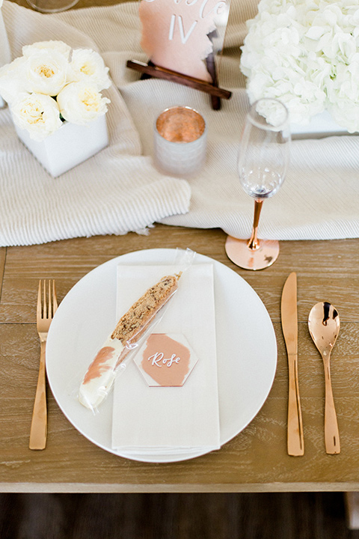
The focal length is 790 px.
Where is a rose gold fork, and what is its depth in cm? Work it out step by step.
Position in the image: (40, 390)
Endpoints: (37, 448), (49, 279)
Apparent size = sqrt((49 - 37)^2 + (448 - 279)^2) = 169 px
Physical size: about 19.8 cm
Depth = focal length * physical size / apparent size = 790 * 19.8 / 169 = 92.6 cm
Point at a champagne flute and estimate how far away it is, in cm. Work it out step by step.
Position in the image: (260, 177)
Endpoints: (250, 268), (271, 99)
Apparent size = sqrt((271 - 250)^2 + (268 - 99)^2) = 170 px
Physical size: about 20.7 cm
Depth = focal length * physical size / apparent size = 790 * 20.7 / 170 = 96.2 cm
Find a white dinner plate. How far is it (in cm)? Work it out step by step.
Position in the image: (100, 320)
Endpoints: (48, 345), (275, 352)
Apparent size = sqrt((275 - 48)^2 + (352 - 345)^2) = 227 px
Physical size: about 27.2 cm
Depth = focal length * physical size / apparent size = 790 * 27.2 / 227 = 94.7 cm
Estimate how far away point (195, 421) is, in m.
0.887
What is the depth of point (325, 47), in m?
1.005
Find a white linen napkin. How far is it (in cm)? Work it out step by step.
Position in the image: (170, 404)
Endpoints: (163, 454), (173, 268)
Apparent size = sqrt((173 - 163)^2 + (454 - 268)^2) = 186 px
Physical size: about 21.3 cm
Depth = focal length * physical size / apparent size = 790 * 21.3 / 186 = 90.5 cm
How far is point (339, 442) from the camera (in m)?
0.898
